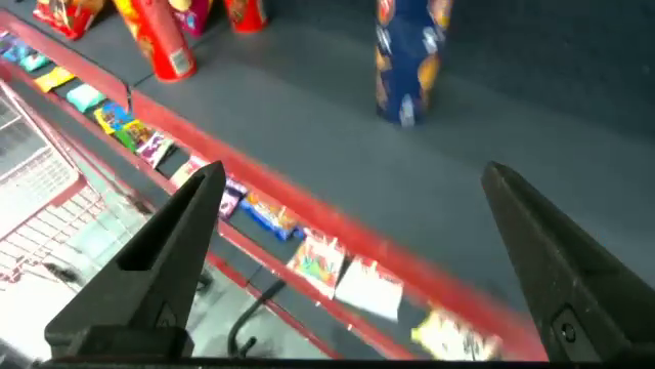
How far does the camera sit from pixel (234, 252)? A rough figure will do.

Roughly 49 inches

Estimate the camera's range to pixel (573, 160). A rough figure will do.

Roughly 16 inches

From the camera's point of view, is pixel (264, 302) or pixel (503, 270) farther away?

Pixel (264, 302)

